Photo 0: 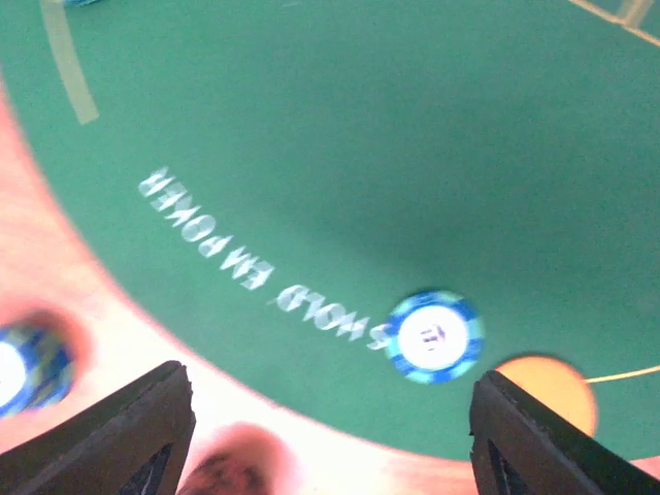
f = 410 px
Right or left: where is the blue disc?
right
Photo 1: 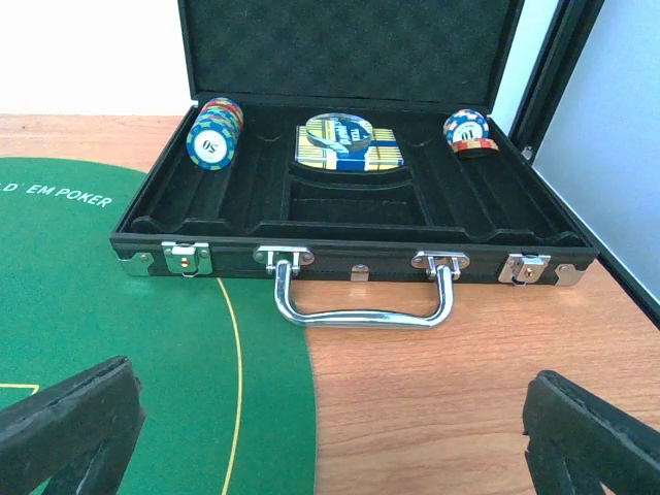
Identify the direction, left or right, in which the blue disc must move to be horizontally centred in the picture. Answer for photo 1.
left
